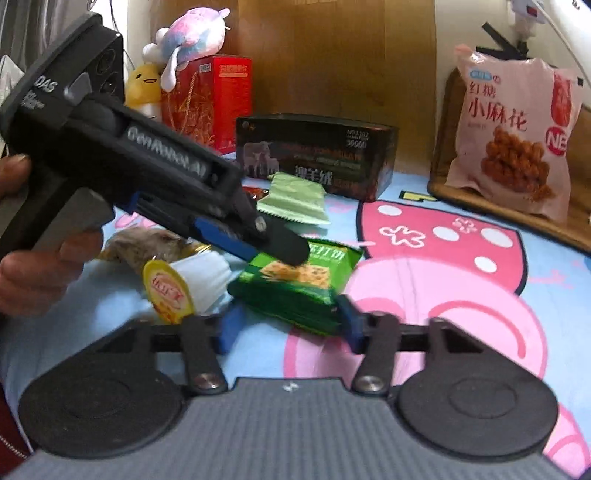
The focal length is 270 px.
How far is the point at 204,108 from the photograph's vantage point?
45.4 centimetres

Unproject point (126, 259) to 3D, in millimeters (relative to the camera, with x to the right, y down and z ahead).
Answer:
(-120, 17, 180)

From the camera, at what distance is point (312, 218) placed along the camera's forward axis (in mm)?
231

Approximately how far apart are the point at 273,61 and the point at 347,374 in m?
0.546

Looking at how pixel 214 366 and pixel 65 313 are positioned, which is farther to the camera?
pixel 65 313

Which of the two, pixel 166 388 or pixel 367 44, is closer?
pixel 166 388

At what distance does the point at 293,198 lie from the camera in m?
0.235

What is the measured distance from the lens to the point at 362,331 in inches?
3.46

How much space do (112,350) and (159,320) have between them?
0.307 ft

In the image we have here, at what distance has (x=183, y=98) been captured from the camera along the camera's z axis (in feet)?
1.554

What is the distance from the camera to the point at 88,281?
0.578ft

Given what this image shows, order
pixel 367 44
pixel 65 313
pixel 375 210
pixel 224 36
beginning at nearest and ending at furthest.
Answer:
1. pixel 65 313
2. pixel 375 210
3. pixel 367 44
4. pixel 224 36

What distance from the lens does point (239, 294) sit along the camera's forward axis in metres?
0.160

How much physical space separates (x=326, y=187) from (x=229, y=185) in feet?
0.766

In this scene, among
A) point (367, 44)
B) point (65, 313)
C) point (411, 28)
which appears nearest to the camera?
point (65, 313)

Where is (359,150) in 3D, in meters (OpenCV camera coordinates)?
(0.076, -0.091, 0.277)

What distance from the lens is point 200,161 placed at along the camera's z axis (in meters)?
0.091

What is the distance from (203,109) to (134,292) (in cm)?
39.9

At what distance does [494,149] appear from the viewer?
11.23 inches

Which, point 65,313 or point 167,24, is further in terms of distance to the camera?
point 167,24

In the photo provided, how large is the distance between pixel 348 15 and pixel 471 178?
34.0cm

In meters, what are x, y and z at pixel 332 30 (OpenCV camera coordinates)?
(0.078, -0.361, 0.383)

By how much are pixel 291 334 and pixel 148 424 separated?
0.113m
